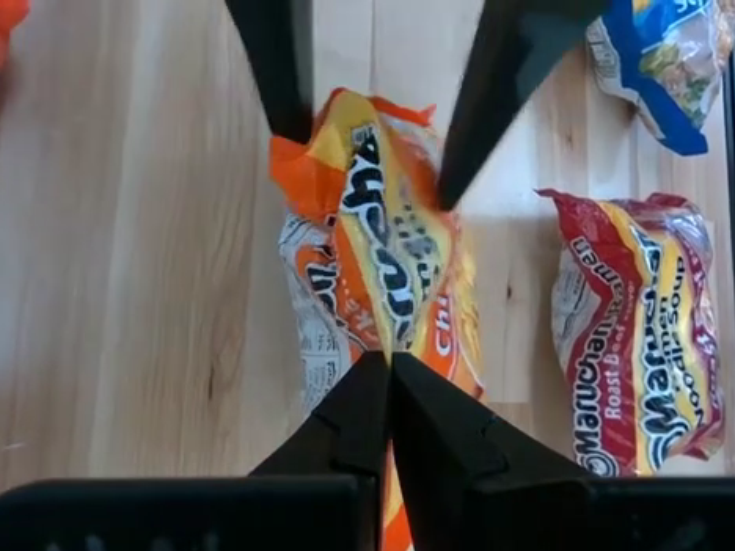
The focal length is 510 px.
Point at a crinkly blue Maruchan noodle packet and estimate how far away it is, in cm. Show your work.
Location: (658, 40)
Opposite edges: (589, 46), (719, 79)
Size in pixels = sqrt((719 - 589)^2 + (79 - 46)^2) = 134 px
True size: about 6.8 cm
Depth = focal length * true size / size in pixels = 510 * 6.8 / 134 = 25.9 cm
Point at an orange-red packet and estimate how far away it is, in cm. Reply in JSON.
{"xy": [379, 266], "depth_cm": 10.4}
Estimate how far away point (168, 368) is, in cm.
16.1
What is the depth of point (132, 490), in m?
0.035
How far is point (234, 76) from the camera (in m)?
0.180
